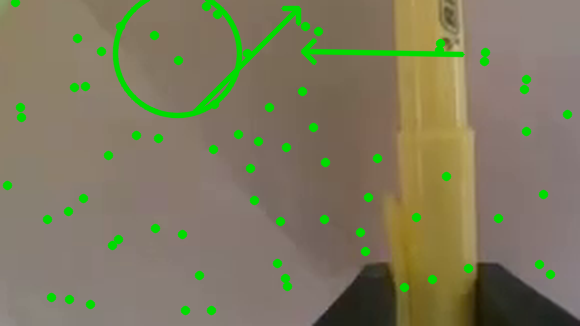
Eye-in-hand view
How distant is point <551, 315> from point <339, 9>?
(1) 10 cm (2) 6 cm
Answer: 2
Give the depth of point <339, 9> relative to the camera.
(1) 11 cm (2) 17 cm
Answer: 1
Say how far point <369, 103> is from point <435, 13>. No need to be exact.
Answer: 2 cm
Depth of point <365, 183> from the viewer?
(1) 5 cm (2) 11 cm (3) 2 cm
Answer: 2
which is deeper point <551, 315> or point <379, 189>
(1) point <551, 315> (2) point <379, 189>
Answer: 2
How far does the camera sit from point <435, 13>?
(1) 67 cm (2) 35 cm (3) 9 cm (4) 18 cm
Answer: 3
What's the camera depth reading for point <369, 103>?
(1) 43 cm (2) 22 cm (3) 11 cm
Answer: 3
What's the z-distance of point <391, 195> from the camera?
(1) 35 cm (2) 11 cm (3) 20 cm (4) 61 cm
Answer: 2
